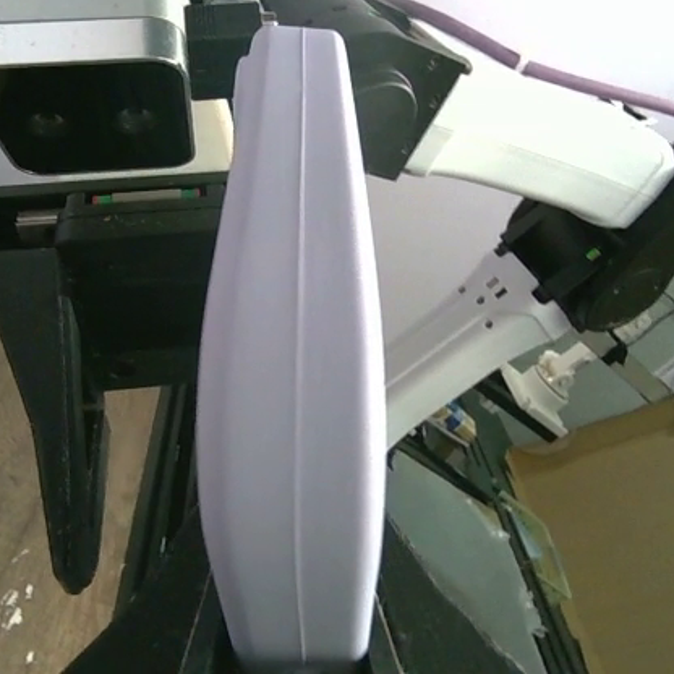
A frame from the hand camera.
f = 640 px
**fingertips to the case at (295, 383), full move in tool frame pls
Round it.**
You'd move 0 centimetres to the right, 4 centimetres up and 2 centimetres back.

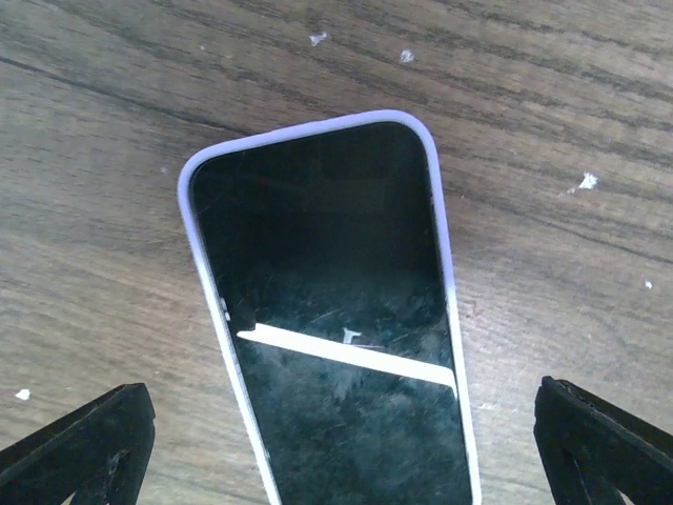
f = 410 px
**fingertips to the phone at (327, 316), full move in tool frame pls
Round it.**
You'd move 0 centimetres to the left, 0 centimetres up and 4 centimetres forward.

